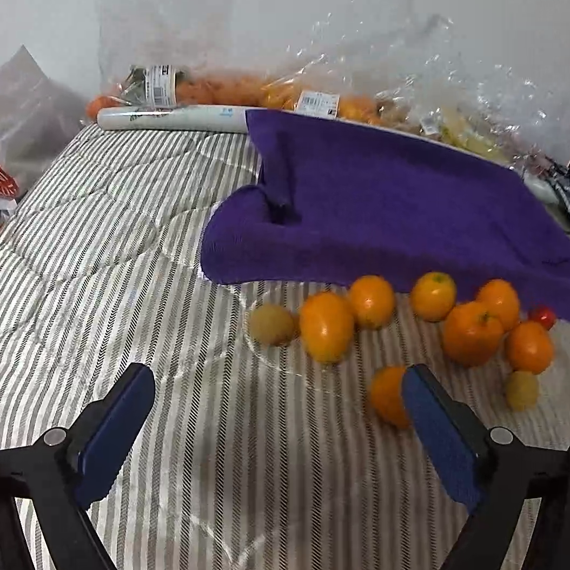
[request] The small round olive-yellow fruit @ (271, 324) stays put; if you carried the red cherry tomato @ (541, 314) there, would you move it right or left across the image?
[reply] Left.
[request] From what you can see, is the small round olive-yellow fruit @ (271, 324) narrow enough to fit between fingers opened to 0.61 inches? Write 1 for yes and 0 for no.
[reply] 0
